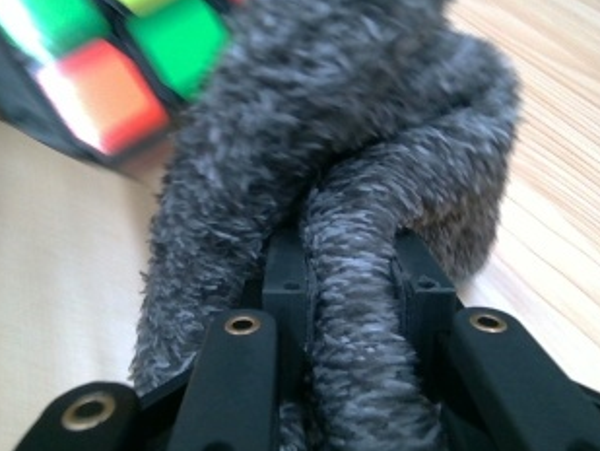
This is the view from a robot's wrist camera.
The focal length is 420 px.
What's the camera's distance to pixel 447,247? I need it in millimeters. Around 107 mm
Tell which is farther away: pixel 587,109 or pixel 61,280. Pixel 587,109
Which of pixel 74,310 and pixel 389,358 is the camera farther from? Pixel 74,310
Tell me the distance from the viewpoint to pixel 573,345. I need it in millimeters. Around 154 mm
